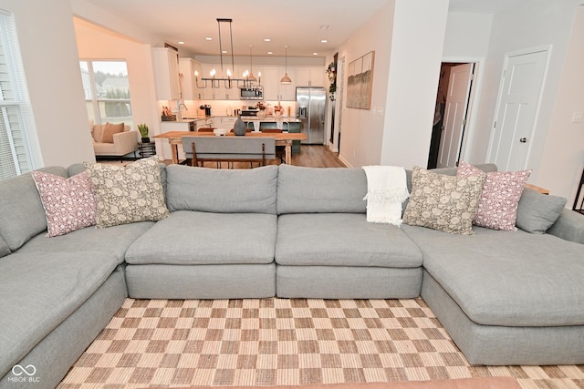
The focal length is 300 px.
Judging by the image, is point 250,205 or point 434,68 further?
point 434,68

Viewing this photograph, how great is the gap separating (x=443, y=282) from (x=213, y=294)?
1441 millimetres

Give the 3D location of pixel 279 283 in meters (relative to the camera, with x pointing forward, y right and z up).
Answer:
(2.04, -0.08, -0.60)

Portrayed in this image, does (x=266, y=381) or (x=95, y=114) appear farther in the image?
(x=95, y=114)

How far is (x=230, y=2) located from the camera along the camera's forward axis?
411cm

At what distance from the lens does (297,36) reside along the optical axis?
6484 millimetres

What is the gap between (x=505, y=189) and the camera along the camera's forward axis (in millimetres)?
2166

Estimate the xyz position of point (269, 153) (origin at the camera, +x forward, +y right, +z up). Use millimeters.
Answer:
(4551, -337, 620)

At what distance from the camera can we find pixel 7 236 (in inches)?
70.9

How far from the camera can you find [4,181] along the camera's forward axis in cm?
196

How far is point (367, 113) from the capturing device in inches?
197

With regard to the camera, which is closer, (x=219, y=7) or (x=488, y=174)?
(x=488, y=174)

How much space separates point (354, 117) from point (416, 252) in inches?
174

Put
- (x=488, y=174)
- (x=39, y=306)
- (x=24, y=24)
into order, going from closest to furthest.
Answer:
(x=39, y=306)
(x=488, y=174)
(x=24, y=24)

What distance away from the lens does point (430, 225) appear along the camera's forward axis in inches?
88.4

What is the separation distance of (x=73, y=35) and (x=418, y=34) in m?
4.35

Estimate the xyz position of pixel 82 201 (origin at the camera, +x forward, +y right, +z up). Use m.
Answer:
(2.14, -1.49, -0.05)

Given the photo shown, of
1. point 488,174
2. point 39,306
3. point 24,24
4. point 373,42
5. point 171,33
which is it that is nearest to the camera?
point 39,306

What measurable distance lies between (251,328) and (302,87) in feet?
29.1

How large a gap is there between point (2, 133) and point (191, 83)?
577 cm

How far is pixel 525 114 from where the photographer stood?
392 cm

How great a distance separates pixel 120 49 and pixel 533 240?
25.3 ft

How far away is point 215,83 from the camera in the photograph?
30.9 ft
